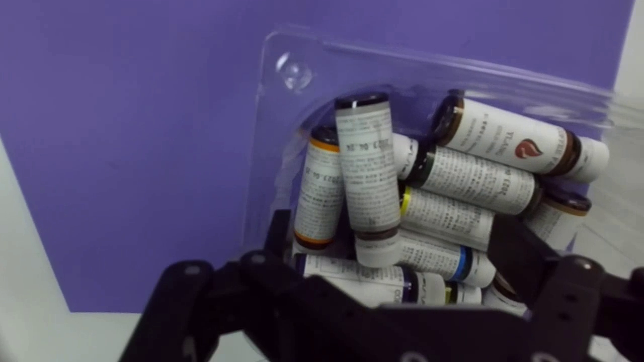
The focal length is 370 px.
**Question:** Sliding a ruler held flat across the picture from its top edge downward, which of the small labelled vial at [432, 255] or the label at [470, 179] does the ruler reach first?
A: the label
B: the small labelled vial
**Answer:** A

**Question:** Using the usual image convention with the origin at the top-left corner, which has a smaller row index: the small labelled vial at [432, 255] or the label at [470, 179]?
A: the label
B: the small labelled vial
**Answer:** A

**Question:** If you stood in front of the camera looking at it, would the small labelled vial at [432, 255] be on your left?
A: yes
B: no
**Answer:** A

